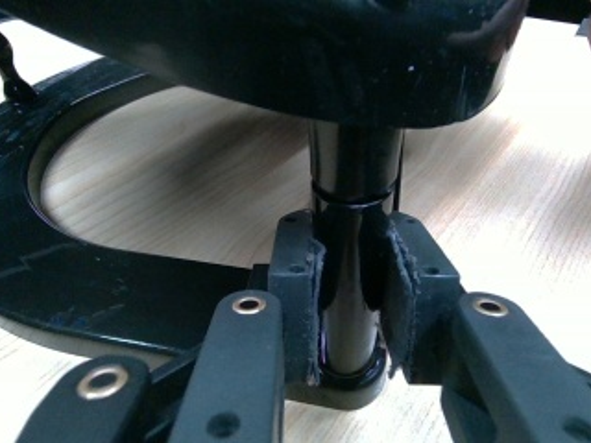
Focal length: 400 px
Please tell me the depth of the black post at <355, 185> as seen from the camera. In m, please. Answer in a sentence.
Looking through the camera, the black post at <355, 185> is about 0.079 metres away.

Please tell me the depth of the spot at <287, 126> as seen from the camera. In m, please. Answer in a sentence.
Looking through the camera, the spot at <287, 126> is about 0.247 metres away.

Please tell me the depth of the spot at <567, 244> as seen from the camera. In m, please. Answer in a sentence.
Looking through the camera, the spot at <567, 244> is about 0.164 metres away.

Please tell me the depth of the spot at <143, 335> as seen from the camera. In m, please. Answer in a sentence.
Looking through the camera, the spot at <143, 335> is about 0.101 metres away.

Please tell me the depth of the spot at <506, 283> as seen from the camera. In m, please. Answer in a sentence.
Looking through the camera, the spot at <506, 283> is about 0.151 metres away.

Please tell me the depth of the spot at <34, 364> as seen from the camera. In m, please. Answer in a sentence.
Looking through the camera, the spot at <34, 364> is about 0.137 metres away.

